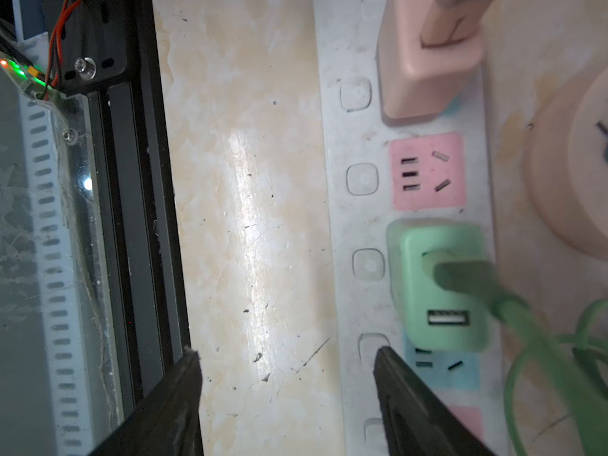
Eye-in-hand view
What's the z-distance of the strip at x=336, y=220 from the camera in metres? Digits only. 0.137
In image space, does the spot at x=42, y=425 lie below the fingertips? yes
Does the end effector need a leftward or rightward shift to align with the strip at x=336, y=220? right
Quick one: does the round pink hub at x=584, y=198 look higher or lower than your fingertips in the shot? higher
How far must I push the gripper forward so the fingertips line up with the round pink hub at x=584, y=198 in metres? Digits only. 0.044
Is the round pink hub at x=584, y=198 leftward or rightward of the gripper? right
